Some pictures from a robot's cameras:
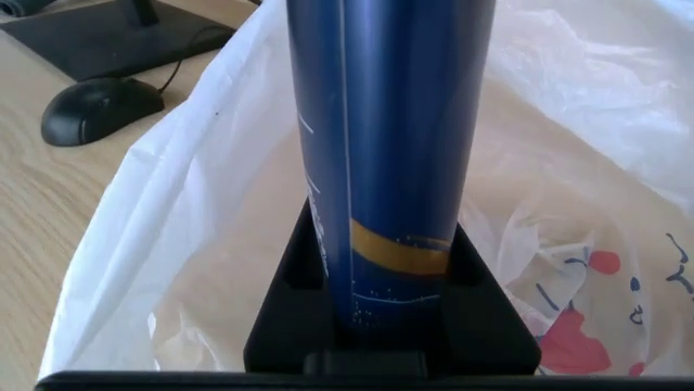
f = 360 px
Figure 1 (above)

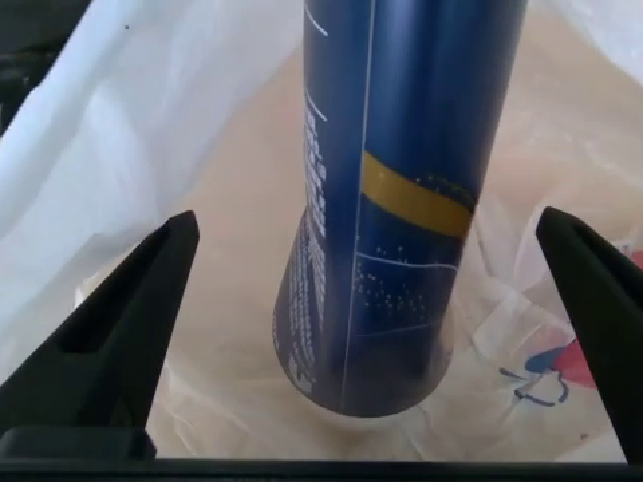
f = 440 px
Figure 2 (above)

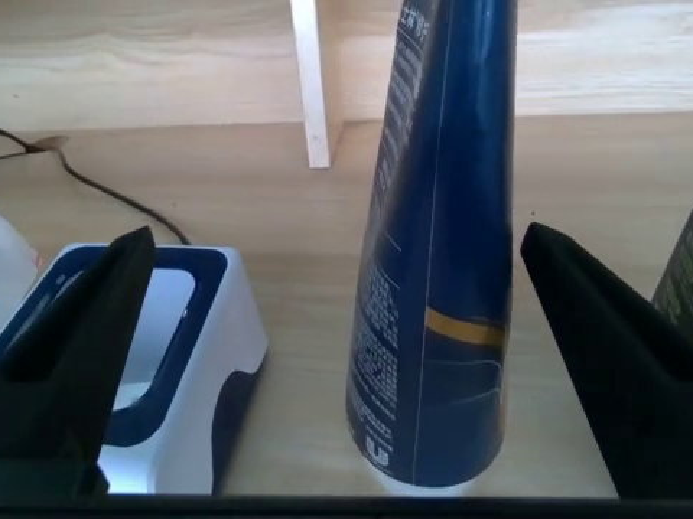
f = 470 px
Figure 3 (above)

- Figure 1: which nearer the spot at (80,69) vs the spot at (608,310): spot at (608,310)
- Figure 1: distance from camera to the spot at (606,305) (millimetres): 156
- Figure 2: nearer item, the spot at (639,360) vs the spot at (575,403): spot at (639,360)
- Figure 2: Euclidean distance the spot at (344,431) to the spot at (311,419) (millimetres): 12
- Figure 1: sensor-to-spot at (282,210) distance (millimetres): 218
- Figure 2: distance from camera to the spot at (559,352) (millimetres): 146
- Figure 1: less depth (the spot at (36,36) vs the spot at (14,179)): spot at (14,179)
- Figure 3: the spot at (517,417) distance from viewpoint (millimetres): 207
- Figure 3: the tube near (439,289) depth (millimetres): 100
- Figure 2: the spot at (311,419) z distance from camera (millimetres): 143
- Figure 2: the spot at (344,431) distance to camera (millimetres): 138
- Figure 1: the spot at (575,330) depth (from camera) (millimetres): 150
